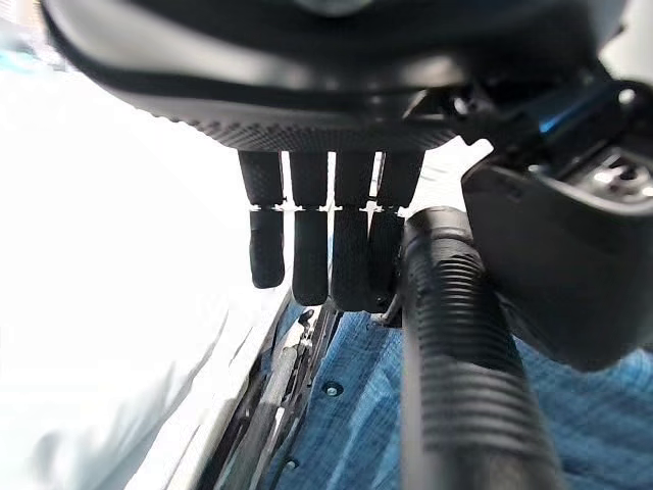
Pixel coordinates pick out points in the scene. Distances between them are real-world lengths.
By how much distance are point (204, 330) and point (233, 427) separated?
84mm

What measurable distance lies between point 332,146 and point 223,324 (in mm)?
249

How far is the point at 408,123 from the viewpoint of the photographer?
0.198ft

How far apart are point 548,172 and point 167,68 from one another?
2.52 inches

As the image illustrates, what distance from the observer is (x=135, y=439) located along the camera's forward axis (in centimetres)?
18.1

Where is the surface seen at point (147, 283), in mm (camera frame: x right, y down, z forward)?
(-171, 23, 273)

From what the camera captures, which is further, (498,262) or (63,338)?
(63,338)

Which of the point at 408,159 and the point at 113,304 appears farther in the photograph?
the point at 113,304

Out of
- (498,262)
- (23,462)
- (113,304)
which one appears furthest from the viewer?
(113,304)

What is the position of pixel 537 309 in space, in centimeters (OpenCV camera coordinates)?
(3.9, 1.1, 6.2)

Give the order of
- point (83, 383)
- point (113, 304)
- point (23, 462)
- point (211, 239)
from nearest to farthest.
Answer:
point (23, 462) → point (83, 383) → point (113, 304) → point (211, 239)

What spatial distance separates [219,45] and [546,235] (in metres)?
0.060

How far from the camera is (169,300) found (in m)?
0.267

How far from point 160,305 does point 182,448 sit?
111mm

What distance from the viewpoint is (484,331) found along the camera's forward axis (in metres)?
0.060

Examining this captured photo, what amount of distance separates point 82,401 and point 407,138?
21.7 cm

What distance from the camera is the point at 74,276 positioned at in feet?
0.827

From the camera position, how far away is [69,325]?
0.694 feet

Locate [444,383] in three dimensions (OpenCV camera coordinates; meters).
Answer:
(0.018, 0.022, 0.054)

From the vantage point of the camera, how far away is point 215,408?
243mm

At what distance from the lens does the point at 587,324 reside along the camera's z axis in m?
0.055

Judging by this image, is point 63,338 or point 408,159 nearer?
point 408,159

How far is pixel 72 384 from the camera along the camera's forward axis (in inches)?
6.98
